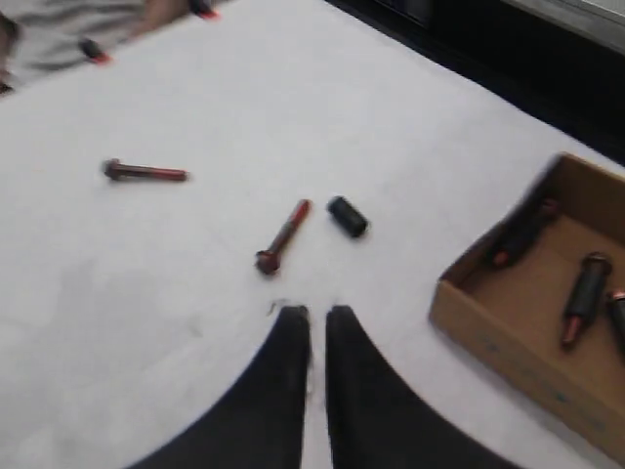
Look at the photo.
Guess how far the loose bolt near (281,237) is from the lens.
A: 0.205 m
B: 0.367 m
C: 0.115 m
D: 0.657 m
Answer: B
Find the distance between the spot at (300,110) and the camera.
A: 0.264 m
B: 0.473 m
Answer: B
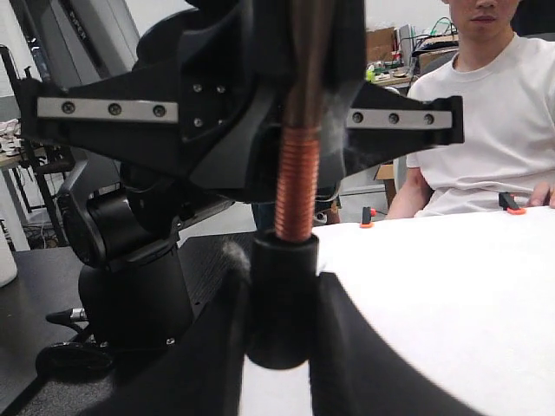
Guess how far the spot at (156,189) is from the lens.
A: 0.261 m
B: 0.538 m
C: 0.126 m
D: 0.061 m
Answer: A
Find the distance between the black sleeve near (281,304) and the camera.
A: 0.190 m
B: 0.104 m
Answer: B
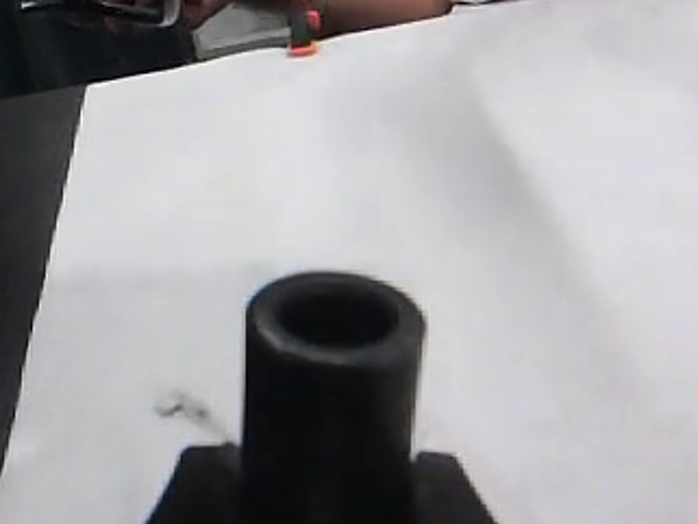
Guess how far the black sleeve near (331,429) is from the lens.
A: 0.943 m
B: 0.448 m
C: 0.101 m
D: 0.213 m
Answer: C
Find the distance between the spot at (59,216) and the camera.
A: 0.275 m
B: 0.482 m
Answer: B
